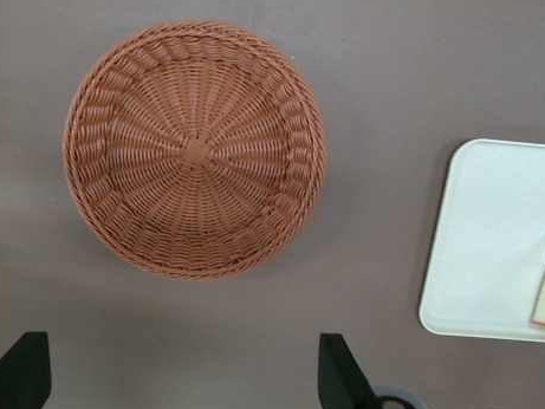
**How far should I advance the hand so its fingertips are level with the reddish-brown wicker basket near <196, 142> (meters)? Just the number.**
0.398

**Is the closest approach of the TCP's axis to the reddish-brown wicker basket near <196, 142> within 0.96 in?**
Nope

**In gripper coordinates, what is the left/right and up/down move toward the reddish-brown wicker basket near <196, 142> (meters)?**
left: 0.016, up: 0.048

